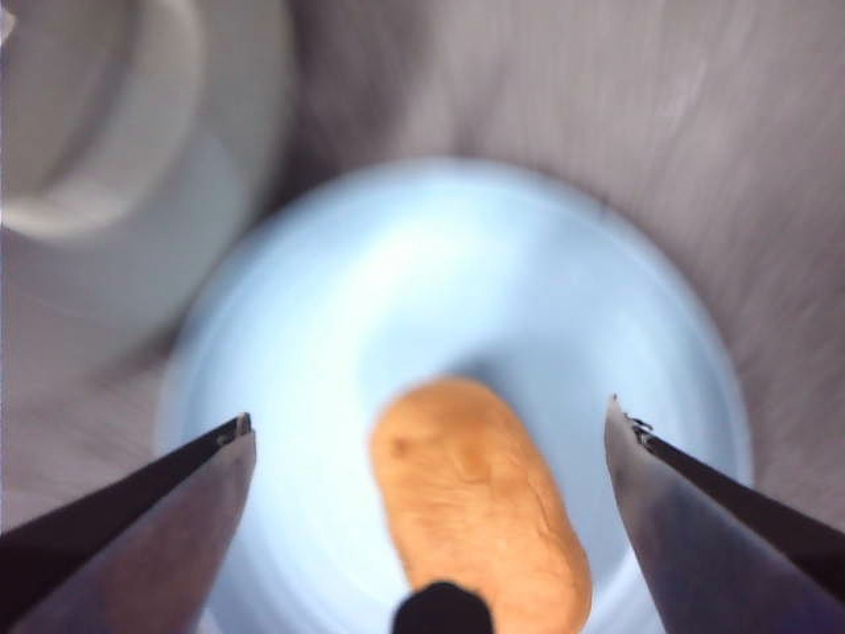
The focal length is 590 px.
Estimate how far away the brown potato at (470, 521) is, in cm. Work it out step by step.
Physical span ≈ 4.8 cm
Endpoints: (399, 551), (555, 486)
Span in pixels = √((555 − 399)² + (551 − 486)²) = 169 px
Depth = focal length × physical span / span in pixels = 590 × 4.8 / 169 = 16.8 cm
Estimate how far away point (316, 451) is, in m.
0.229
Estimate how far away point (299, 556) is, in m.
0.225
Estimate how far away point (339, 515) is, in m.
0.225
